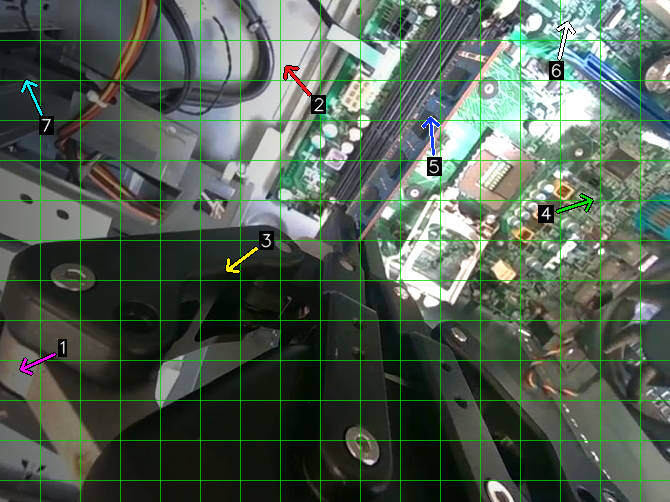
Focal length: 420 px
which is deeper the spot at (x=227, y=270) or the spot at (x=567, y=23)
the spot at (x=567, y=23)
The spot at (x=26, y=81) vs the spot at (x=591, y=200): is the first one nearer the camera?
yep
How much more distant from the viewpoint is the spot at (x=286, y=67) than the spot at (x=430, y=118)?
103 mm
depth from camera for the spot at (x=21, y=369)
67 mm
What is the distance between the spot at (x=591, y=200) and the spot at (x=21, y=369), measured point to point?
316 mm
